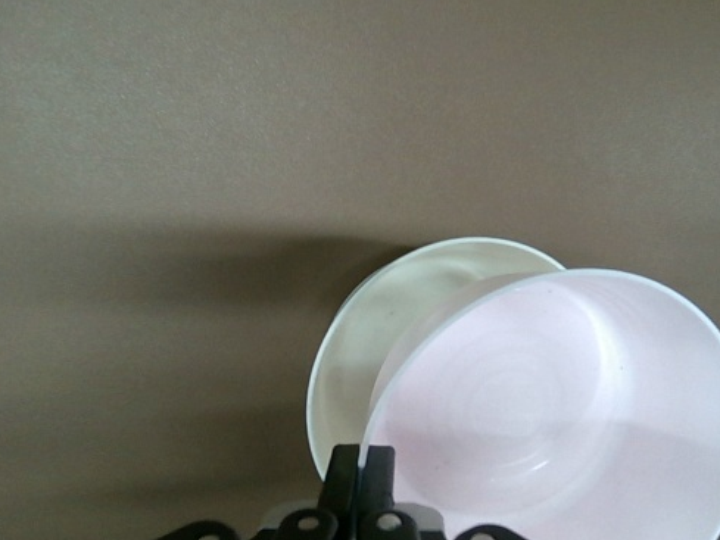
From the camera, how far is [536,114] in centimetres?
24.2

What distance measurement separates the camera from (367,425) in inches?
5.70

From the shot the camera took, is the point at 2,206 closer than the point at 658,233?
Yes

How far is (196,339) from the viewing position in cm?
22.8

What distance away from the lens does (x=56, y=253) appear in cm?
21.2

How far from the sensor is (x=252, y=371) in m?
0.235

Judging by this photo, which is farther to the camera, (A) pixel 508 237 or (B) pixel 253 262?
(A) pixel 508 237

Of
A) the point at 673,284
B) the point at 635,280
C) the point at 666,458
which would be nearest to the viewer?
the point at 635,280

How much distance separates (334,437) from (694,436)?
0.125 metres

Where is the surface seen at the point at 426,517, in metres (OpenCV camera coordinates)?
(0.016, 0.060, 0.139)

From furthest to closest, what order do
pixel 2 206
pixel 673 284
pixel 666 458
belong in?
pixel 673 284 → pixel 2 206 → pixel 666 458

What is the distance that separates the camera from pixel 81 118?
0.206 meters

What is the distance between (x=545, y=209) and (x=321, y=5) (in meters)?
0.127

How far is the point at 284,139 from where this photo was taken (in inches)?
8.74

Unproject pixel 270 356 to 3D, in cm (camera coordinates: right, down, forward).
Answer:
(-3.6, 3.5, 23.5)

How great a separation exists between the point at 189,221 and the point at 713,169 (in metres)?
0.244

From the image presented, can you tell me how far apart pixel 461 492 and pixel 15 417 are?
16.5cm

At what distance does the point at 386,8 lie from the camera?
8.70 inches

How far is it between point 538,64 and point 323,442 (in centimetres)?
17.9

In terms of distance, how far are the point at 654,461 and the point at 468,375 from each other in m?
0.064

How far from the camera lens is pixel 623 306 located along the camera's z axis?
16.7cm

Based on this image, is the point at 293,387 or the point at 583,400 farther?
the point at 293,387

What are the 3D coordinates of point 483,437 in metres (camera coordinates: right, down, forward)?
(0.043, 0.058, 0.194)
